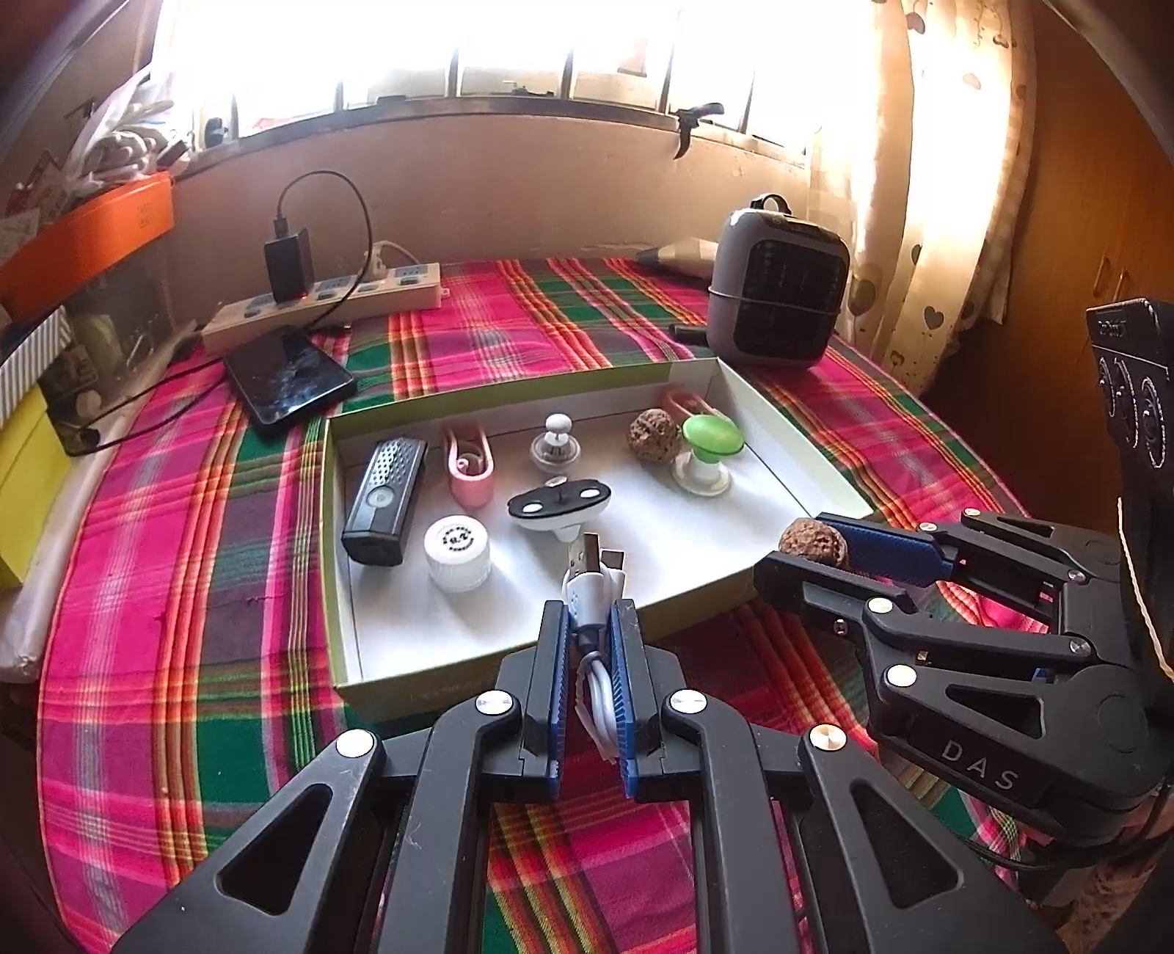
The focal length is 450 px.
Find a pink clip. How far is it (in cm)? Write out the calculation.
Location: (467, 455)
Edges: (447, 469), (493, 467)
Apparent span = sqrt((493 - 447)^2 + (469 - 467)^2) = 46 px
True span ≈ 2.2 cm
Depth = focal length * true span / apparent span = 450 * 2.2 / 46 = 21.5 cm
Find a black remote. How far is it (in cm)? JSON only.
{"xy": [385, 501], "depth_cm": 18.3}
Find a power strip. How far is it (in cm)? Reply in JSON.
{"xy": [413, 286], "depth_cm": 36.3}
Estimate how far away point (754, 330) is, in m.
0.33
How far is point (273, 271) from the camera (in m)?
0.31
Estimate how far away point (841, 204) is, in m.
0.44
